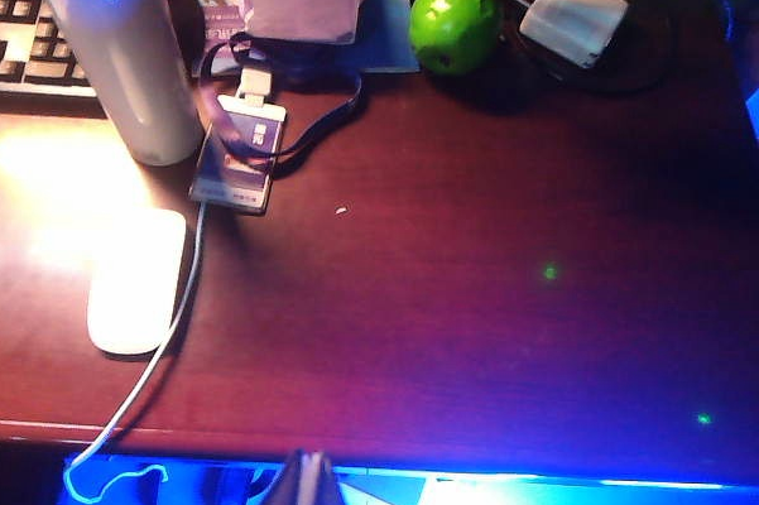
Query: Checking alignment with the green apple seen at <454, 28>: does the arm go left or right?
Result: Easy: right.
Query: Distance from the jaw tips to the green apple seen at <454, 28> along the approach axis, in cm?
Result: About 44.2 cm.
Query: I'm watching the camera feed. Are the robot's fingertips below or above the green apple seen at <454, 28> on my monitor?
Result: In the picture, the robot's fingertips are below the green apple seen at <454, 28>.
